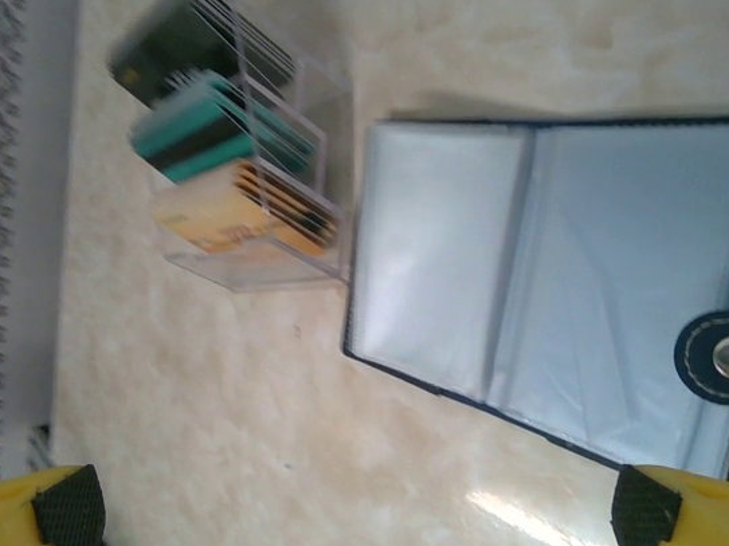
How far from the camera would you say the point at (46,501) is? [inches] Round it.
It's 3in away.

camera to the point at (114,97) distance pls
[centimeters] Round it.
Looks like 48cm.

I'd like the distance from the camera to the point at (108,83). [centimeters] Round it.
I'd estimate 49cm.

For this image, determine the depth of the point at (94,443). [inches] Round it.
Roughly 19in.

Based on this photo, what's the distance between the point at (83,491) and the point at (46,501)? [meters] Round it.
0.01m or so.

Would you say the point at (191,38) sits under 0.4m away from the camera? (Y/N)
Y

